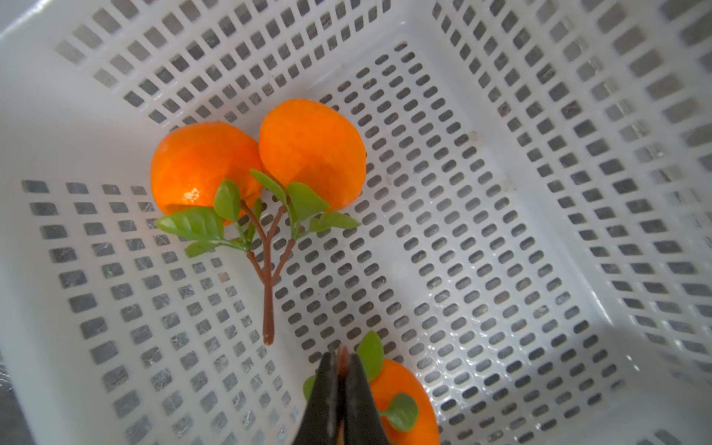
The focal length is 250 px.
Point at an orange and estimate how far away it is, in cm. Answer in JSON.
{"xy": [312, 150], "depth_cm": 13.0}
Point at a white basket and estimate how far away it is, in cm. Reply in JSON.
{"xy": [523, 266], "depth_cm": 16.2}
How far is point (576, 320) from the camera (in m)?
0.158
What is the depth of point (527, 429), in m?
0.160
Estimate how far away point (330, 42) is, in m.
0.163
